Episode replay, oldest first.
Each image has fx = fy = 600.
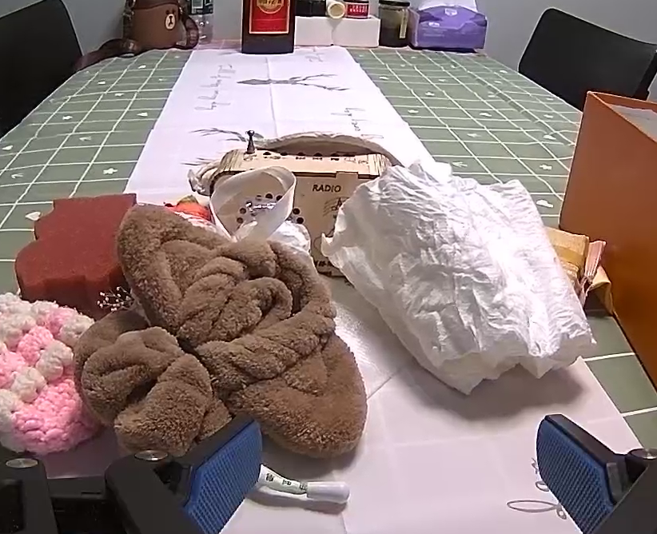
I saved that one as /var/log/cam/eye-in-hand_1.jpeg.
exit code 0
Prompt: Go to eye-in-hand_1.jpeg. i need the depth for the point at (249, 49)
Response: approx. 1085mm

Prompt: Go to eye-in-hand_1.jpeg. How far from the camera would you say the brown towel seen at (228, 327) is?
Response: approx. 248mm

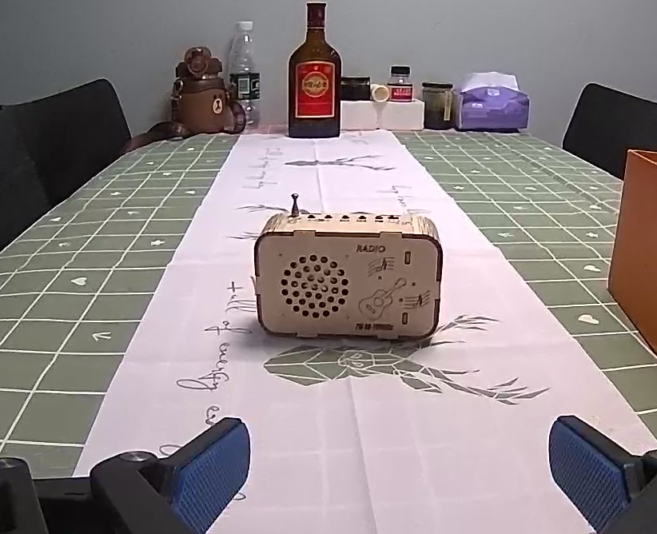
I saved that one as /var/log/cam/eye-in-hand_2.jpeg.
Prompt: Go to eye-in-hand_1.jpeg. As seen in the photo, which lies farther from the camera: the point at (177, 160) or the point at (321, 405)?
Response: the point at (177, 160)

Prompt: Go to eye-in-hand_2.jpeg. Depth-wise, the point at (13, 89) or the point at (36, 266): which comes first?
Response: the point at (36, 266)

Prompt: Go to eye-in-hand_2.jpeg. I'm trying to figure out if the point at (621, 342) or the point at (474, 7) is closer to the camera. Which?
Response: the point at (621, 342)

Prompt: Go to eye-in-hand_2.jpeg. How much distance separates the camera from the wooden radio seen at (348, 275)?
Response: approx. 369mm

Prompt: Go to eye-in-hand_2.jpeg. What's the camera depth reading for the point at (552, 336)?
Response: approx. 386mm

